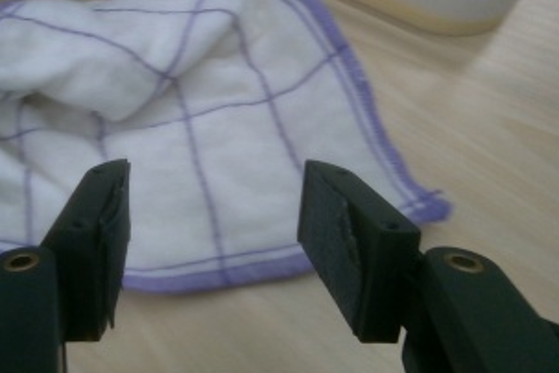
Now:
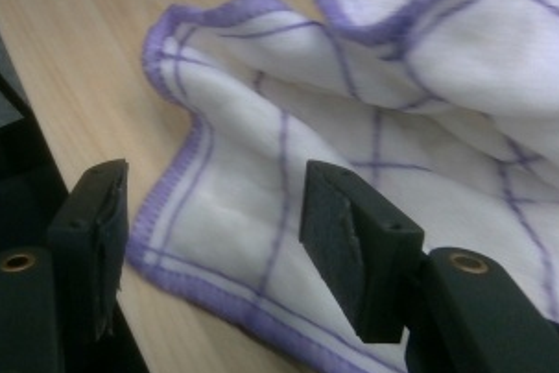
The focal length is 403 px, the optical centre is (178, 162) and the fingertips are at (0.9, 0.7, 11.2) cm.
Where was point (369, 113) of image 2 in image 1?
[16, 104]
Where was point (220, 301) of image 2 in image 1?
out of view
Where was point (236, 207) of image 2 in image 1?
out of view
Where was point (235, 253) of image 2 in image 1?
out of view
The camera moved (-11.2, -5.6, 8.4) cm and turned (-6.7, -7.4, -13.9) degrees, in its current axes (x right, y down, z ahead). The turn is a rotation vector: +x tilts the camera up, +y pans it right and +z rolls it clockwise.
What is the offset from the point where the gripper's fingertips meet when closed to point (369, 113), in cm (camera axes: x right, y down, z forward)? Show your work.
Same point in image 1: (16, 104)
Lens distortion: small
Without the rotation = (16, 104) rotated by (6.7, 7.4, 13.9) degrees = (93, 28)
Disparity in x = 93 − 369 = -276 px
Pixels from centre = 93 − 178 = -85 px
Depth = (focal length × move right − pixels from centre × move ahead) / disparity = (403 × (-11.2) − (-85) × 8.4) / (-276) = (-4513.6 − (-714)) / (-276) = -3799.6 / (-276) = 13.8 cm
Right of the camera = (x − centre x) × depth / focal length = (369 − 178) × 13.8 / 403 = 6.5 cm
Down from the camera = (y − centre y) × depth / focal length = (113 − 162) × 13.8 / 403 = -1.7 cm
Offset = (right, down, depth) − fingertips = (6.5, -1.7, 13.8) − (0.9, 0.7, 11.2) = (5.6, -2.4, 2.6) cm
Between the fingers? no
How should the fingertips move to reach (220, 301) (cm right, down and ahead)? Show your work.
Same point in image 1: out of view, so can't triangulate
Estimated depth ≈ 12.1 cm
Right of the camera = (x − centre x) × depth / focal length = (220 − 178) × 12.1 / 403 = 1.3 cm
Down from the camera = (y − centre y) × depth / focal length = (301 − 162) × 12.1 / 403 = 4.2 cm
Offset = (right, down, depth) − fingertips = (1.3, 4.2, 12.1) − (0.9, 0.7, 11.2) = (0.4, 3.5, 0.9) cm
Between the fingers? no
